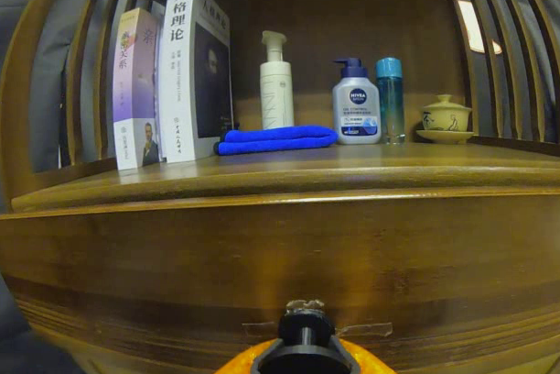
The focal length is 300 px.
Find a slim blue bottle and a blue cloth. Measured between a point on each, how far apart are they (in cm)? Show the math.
Slim blue bottle: at (390, 82), depth ≈ 35.0 cm
Blue cloth: at (292, 137), depth ≈ 32.8 cm
Offset across the image ≈ 16.5 cm
Depth offset = 35.0 − 32.8 = 2.2 cm
Total distance = √(offset across the image² + depth offset²) = √(16.5² + 2.2²) = 16.6 cm
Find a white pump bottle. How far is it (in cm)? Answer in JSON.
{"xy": [275, 88], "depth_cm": 35.0}
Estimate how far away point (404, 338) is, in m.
0.166
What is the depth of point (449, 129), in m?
0.370
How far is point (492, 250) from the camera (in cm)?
14.7
